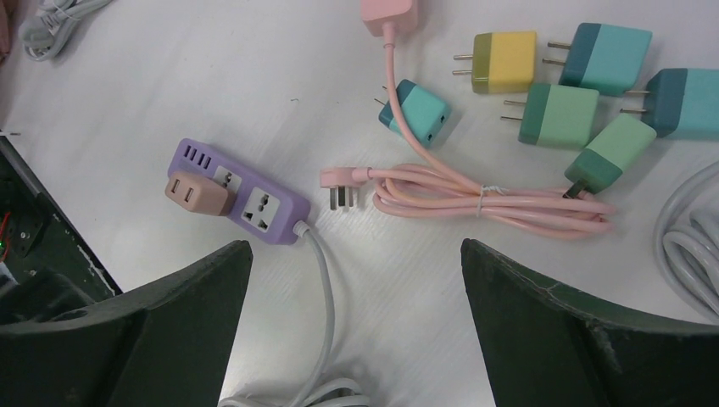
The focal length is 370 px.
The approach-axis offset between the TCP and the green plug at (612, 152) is 3.6 in.
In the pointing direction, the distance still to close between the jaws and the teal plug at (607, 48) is 6.2 in.
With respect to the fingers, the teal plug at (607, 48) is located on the right.
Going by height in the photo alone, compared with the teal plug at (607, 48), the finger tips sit lower.
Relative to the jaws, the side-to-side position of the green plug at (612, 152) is 6.5 in to the right.
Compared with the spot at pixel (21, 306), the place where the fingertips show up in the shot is higher.
